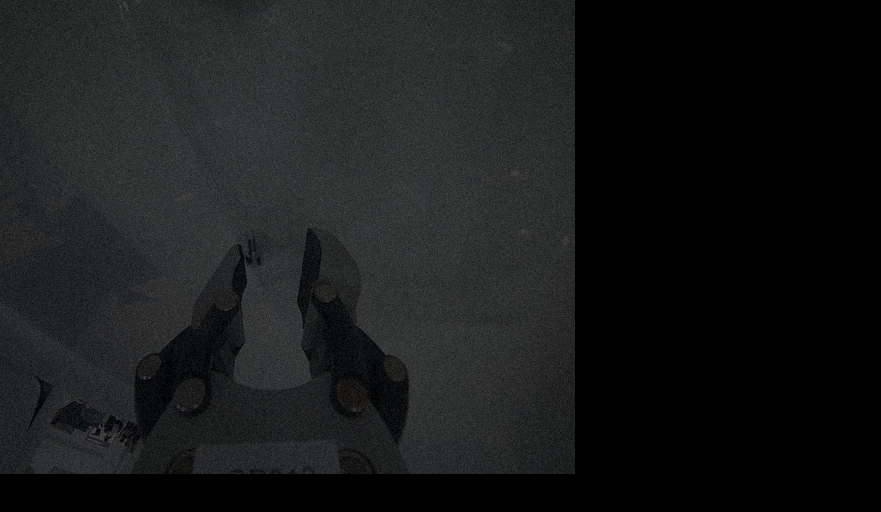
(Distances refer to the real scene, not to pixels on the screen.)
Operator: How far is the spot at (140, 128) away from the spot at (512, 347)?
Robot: around 31.2 cm
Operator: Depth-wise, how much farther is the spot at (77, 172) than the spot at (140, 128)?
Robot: around 3.3 cm
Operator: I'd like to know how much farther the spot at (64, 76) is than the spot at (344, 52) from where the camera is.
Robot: around 3.1 cm
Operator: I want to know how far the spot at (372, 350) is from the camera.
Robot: around 7.3 cm
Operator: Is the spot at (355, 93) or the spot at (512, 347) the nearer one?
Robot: the spot at (355, 93)
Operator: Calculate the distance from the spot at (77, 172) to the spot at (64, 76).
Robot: around 6.8 cm
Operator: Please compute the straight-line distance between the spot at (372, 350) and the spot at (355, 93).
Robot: around 9.8 cm
